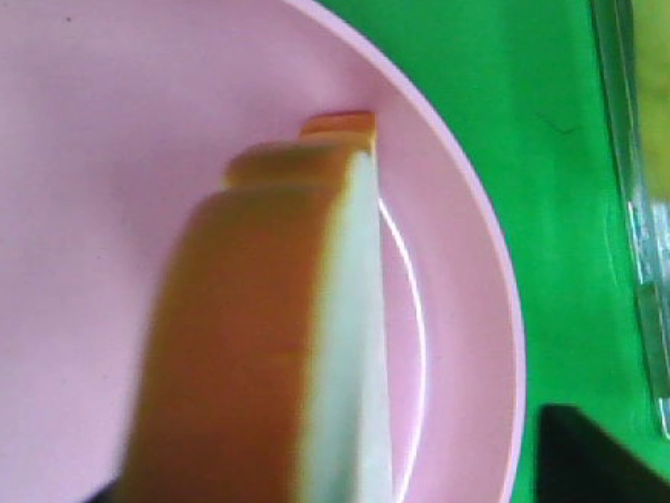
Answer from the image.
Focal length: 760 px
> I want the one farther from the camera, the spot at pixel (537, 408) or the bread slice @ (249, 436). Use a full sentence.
Ranking the spot at pixel (537, 408) and the bread slice @ (249, 436) by depth, the farther comes out as the spot at pixel (537, 408).
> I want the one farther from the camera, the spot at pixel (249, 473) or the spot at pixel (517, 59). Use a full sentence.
Ranking the spot at pixel (249, 473) and the spot at pixel (517, 59) by depth, the farther comes out as the spot at pixel (517, 59).
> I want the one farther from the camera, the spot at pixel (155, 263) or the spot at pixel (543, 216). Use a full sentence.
Ranking the spot at pixel (155, 263) and the spot at pixel (543, 216) by depth, the farther comes out as the spot at pixel (543, 216).
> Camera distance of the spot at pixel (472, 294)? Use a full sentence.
The camera is separated from the spot at pixel (472, 294) by 19.9 centimeters.
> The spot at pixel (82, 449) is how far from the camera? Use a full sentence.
Looking through the camera, the spot at pixel (82, 449) is about 18.3 centimeters away.
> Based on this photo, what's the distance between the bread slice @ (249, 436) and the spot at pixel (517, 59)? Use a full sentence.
Between the bread slice @ (249, 436) and the spot at pixel (517, 59), the distance is 18.5 centimeters.
